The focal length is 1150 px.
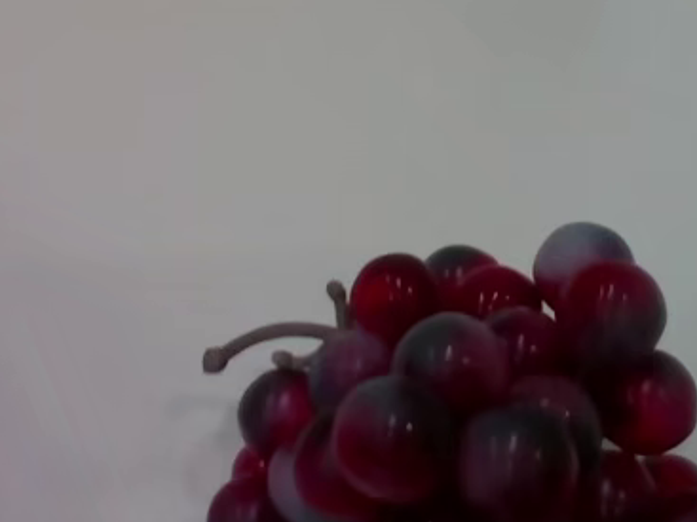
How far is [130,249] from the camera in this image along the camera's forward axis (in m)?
0.29

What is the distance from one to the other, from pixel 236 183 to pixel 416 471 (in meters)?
0.15

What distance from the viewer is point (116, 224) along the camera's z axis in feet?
0.96

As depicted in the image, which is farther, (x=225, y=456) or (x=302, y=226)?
(x=302, y=226)

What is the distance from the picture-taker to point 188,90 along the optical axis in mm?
327

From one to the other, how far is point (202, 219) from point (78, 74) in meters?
0.07

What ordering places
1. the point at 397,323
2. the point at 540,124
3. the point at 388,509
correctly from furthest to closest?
the point at 540,124, the point at 397,323, the point at 388,509

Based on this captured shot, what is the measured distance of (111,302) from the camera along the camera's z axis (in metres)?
0.27

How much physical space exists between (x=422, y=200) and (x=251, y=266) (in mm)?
48

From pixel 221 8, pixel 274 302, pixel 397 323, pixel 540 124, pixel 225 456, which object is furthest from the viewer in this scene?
pixel 221 8

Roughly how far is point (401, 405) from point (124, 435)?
9.8cm

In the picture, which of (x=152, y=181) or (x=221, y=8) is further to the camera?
(x=221, y=8)

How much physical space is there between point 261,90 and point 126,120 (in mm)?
38

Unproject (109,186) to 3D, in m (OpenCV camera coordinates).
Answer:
(-0.062, -0.019, 0.301)

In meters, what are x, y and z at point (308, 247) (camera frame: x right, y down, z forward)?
(-0.010, -0.003, 0.285)

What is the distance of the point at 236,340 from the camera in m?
0.25

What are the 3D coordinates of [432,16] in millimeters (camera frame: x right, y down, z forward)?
(25, -74, 347)

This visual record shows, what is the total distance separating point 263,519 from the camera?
20.1 centimetres

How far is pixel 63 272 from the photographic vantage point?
28.2cm

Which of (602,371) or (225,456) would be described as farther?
(225,456)

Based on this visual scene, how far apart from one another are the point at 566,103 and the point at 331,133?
66mm

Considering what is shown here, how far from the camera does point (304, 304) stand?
272 mm

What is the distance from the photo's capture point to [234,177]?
30.3 centimetres
